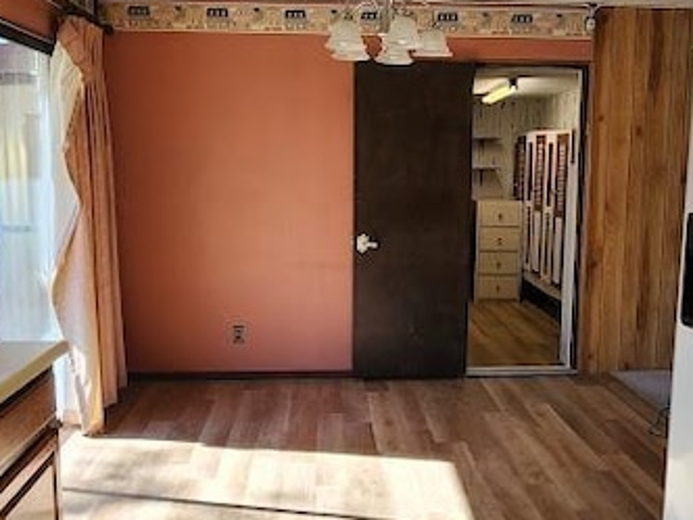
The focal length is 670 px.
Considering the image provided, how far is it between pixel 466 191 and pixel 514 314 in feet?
7.93

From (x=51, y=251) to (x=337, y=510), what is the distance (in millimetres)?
2010

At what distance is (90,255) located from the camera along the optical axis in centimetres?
362

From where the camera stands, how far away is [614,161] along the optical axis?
172 inches

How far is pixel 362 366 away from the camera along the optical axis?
4.51m

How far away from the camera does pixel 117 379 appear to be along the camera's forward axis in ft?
13.6

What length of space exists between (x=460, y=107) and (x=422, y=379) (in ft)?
5.93

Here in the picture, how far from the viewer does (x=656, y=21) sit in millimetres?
4233

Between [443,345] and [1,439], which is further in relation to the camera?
[443,345]

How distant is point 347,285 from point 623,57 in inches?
92.0

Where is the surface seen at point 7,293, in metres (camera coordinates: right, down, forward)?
(-1.67, 0.16, 3.40)

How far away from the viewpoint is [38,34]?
3391 millimetres

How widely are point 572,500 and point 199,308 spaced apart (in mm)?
2567

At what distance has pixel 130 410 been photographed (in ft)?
13.1

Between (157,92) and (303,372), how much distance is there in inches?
79.9

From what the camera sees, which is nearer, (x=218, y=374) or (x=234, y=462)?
(x=234, y=462)

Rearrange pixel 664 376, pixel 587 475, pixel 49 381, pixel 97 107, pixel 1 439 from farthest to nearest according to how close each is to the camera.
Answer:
pixel 664 376 > pixel 97 107 > pixel 587 475 > pixel 49 381 > pixel 1 439

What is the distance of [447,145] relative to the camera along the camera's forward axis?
14.2ft

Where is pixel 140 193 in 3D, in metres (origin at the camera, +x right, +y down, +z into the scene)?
(-1.30, -0.43, 4.32)

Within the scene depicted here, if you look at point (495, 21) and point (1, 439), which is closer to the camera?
point (1, 439)

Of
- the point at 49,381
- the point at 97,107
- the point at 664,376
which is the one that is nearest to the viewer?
the point at 49,381

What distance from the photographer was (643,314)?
4526mm

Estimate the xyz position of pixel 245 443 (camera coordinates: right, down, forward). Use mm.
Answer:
(-517, 943, 3534)
